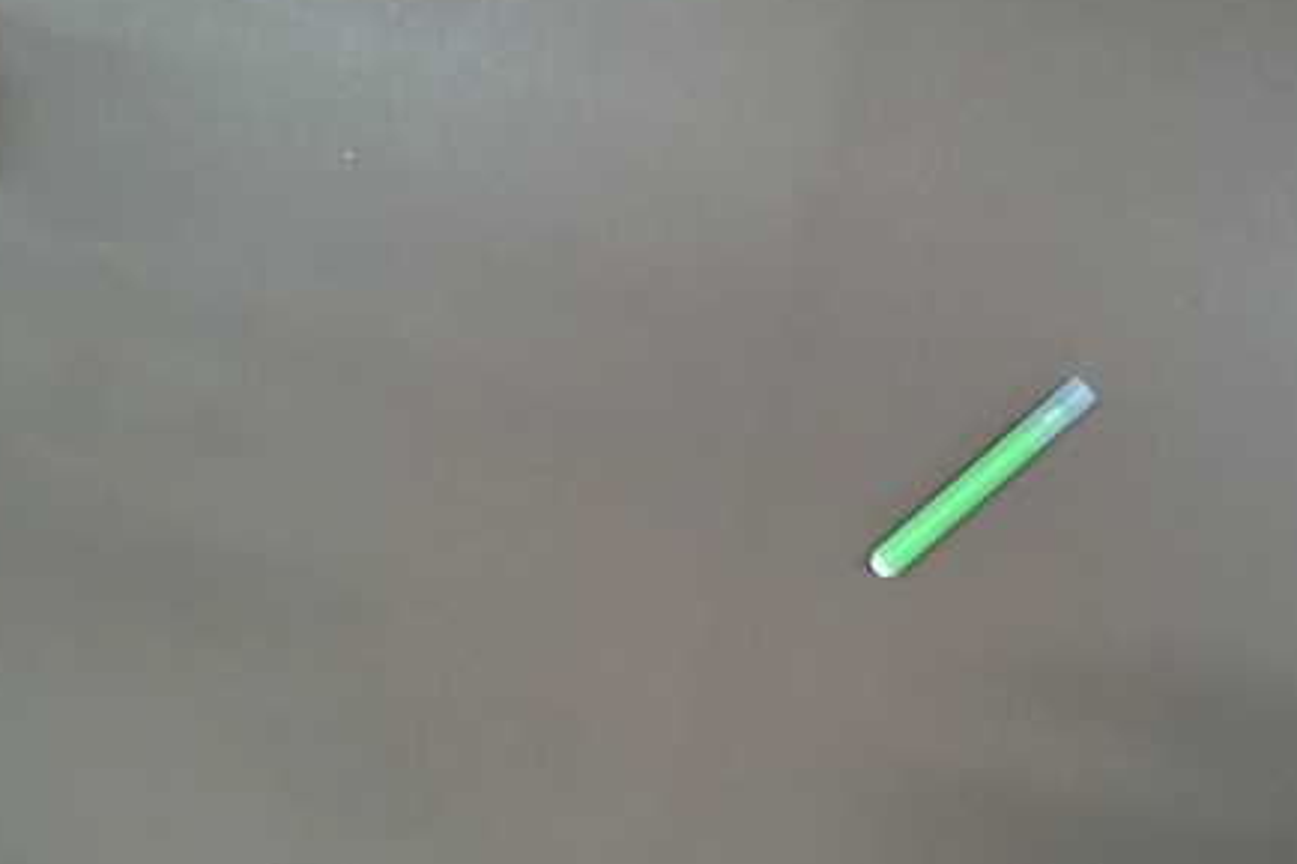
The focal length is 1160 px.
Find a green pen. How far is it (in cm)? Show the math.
Location: (1062, 408)
Opposite edges: (874, 573), (1085, 387)
Size in the image = sqrt((1085 - 874)^2 + (573 - 387)^2) = 281 px
Physical size: about 13.4 cm
Depth = focal length * physical size / size in the image = 1160 * 13.4 / 281 = 55.3 cm
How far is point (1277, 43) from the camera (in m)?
0.521
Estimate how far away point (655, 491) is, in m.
0.576
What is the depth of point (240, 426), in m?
0.584
